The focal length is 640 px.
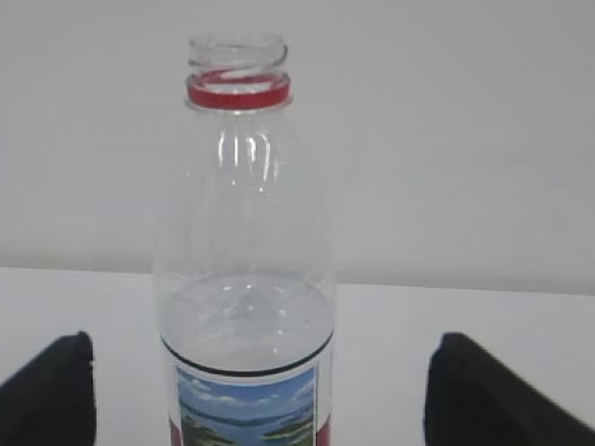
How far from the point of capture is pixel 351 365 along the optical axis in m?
0.40

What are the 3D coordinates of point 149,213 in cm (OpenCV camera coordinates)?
(-11.4, -0.8, 48.8)

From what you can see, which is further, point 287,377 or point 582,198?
point 582,198

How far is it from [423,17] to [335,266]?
0.636ft

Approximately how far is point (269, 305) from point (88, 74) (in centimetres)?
30.2

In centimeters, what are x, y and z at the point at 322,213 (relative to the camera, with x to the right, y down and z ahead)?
(1.9, -0.7, 47.7)

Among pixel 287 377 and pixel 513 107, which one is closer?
pixel 287 377

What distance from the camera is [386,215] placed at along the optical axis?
1.561 feet

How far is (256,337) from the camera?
0.20 m

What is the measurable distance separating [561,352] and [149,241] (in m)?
0.30

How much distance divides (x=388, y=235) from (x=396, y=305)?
5.5 centimetres

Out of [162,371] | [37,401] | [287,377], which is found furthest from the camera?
[162,371]

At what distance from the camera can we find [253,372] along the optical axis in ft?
0.67

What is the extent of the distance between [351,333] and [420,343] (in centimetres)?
4.5

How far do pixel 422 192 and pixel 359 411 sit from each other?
0.17m

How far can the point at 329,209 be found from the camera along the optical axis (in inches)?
18.76

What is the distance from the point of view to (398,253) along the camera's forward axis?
49.1 centimetres

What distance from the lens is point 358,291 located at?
476 millimetres

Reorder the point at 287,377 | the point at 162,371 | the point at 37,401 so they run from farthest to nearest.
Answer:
the point at 162,371
the point at 287,377
the point at 37,401

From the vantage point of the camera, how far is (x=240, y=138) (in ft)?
0.62

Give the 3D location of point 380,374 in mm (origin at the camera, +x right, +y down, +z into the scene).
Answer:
(50, 92, 393)

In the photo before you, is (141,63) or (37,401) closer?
(37,401)

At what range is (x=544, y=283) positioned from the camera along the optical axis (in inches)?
19.52
